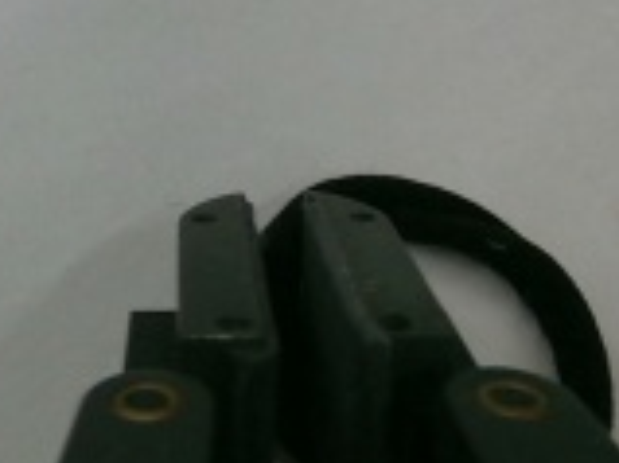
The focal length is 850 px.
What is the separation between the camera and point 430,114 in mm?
138

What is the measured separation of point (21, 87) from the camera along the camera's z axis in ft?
0.431

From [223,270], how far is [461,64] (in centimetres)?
7.1

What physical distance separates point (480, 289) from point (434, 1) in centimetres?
5.9

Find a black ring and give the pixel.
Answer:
(473,301)

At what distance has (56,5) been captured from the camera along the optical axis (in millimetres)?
138

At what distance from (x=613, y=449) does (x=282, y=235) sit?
0.051m

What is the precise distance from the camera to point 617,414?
122 millimetres

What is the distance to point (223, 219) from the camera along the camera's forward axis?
0.100 metres

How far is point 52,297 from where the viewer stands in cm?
11.8

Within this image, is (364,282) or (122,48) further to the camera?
(122,48)

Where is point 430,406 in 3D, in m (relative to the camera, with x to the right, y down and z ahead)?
(0.010, 0.015, 0.076)

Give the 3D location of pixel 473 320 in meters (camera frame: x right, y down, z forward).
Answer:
(0.019, 0.011, 0.106)

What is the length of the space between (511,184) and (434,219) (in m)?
0.024

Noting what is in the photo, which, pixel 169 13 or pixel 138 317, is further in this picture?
pixel 169 13

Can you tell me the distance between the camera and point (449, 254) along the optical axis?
4.46 inches

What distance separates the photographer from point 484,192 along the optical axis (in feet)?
0.436
